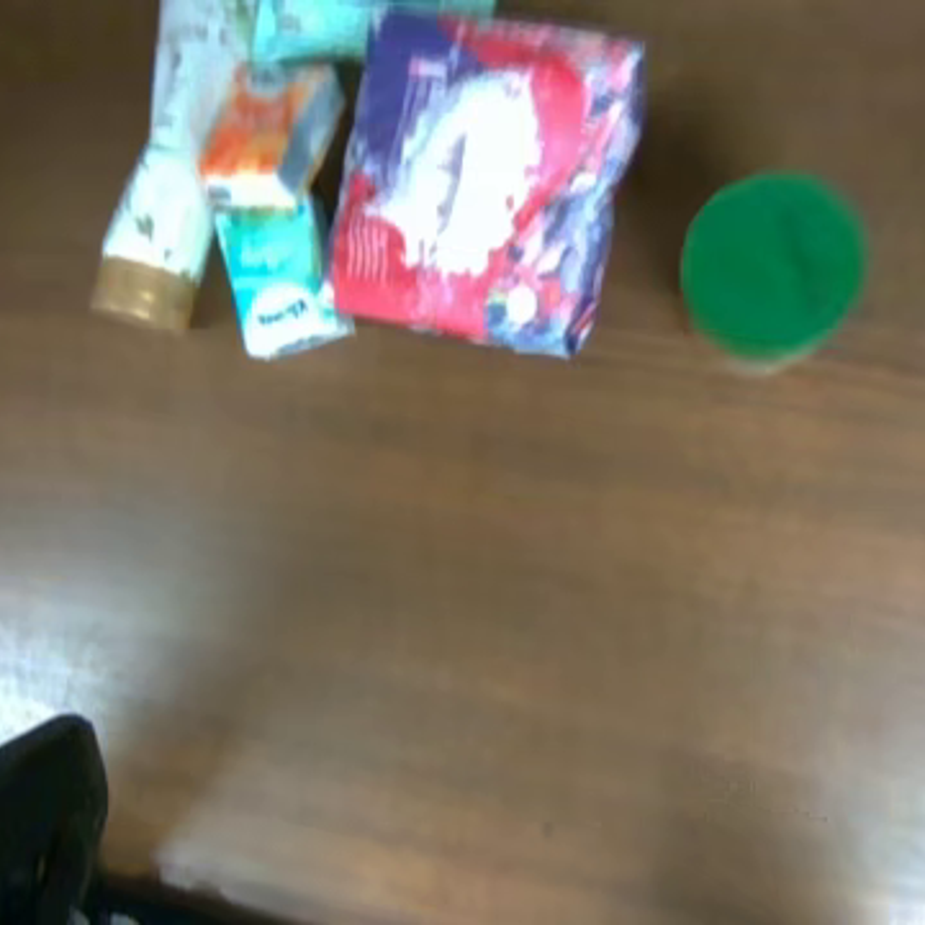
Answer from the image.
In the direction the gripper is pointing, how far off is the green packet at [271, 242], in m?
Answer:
0.35 m
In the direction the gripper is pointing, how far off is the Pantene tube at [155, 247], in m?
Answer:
0.34 m
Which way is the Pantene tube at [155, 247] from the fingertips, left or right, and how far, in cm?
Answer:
Left: 18 cm
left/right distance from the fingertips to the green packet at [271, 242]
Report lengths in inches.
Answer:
Left: 5 in
